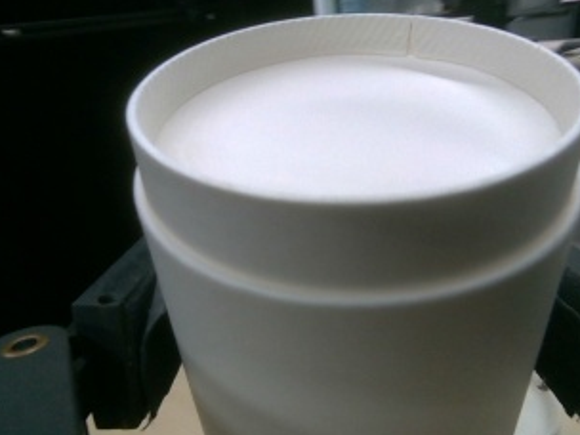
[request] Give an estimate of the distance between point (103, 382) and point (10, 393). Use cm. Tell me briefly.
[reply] Somewhere around 1.7 cm.
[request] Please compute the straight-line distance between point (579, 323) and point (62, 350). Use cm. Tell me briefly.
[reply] Looks like 8.5 cm.
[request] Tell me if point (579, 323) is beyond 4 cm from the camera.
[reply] yes
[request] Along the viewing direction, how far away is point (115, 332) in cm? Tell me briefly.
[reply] Looks like 6.7 cm.
